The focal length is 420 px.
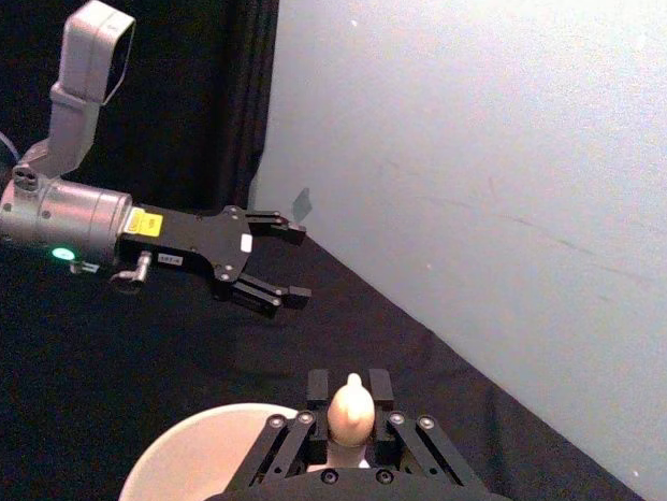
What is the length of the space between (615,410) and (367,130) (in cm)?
47.3

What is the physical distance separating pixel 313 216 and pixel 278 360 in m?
0.405

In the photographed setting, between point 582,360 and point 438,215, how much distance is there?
0.756 ft

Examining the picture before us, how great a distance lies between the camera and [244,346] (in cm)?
43.1

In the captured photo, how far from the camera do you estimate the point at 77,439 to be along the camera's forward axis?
0.946 feet

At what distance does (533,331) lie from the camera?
0.446m

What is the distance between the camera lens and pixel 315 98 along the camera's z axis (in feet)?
2.527

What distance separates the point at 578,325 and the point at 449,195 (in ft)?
0.684

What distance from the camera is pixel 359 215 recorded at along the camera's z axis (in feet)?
2.225

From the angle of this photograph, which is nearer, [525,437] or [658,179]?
[658,179]

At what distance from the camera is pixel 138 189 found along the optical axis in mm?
927

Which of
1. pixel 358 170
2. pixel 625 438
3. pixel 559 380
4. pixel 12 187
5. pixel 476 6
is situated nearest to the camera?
pixel 12 187

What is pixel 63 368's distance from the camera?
0.346 metres

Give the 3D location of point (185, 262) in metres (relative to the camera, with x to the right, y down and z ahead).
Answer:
(-0.113, 0.009, 0.322)

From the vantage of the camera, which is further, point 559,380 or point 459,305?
point 459,305

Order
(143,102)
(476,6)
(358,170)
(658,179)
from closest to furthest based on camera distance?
(658,179)
(476,6)
(358,170)
(143,102)

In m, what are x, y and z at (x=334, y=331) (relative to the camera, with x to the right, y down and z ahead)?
(0.001, 0.095, 0.498)

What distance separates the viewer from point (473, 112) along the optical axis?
1.636 ft

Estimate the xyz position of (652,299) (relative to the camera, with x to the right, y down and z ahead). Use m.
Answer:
(0.271, 0.042, 0.359)

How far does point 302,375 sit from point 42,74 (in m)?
0.754

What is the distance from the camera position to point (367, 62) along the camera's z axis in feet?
2.131

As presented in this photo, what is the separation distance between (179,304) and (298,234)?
0.604ft

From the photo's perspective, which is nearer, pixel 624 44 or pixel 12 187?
pixel 12 187
